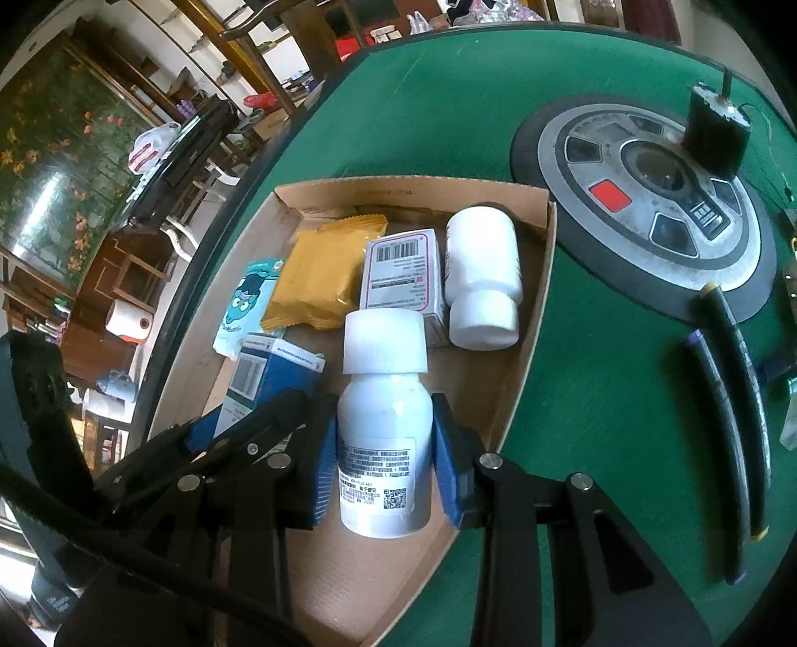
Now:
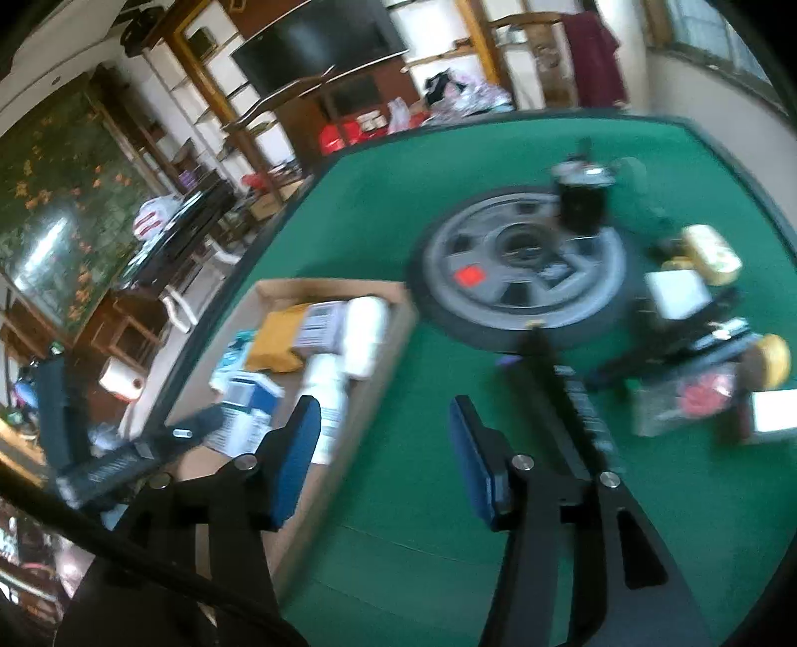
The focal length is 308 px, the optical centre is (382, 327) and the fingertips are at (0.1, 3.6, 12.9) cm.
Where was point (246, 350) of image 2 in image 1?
[265, 294]
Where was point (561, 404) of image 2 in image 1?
[751, 403]
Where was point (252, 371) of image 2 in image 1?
[274, 332]
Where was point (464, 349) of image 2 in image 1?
[626, 304]
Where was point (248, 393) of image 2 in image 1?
[259, 373]
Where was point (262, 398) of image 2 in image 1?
[286, 377]
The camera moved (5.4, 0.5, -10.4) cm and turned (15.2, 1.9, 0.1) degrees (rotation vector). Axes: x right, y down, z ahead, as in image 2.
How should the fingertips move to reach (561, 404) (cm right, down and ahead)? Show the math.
In image 1: (751, 403)
Lens distortion: too large to triangulate
Depth by eye ≈ 15.4 cm
Right of the camera ≈ 10.4 cm
Down from the camera ≈ 4.5 cm
Offset = (right, down, depth) − fingertips = (10.4, 4.5, 15.4) − (0.1, 3.6, 12.9) = (10.3, 0.9, 2.5) cm
Would closing now pinch that exact spot? no
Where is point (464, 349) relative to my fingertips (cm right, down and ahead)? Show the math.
In image 1: (626, 304)
Lens distortion: too large to triangulate
Depth by eye ≈ 22.0 cm
Right of the camera = (x − centre x) × depth / focal length = (464 − 382) × 22.0 / 308 = 5.9 cm
Down from the camera = (y − centre y) × depth / focal length = (349 − 327) × 22.0 / 308 = 1.6 cm
Offset = (right, down, depth) − fingertips = (5.9, 1.6, 22.0) − (0.1, 3.6, 12.9) = (5.8, -2.0, 9.1) cm
Would closing now pinch that exact spot? no
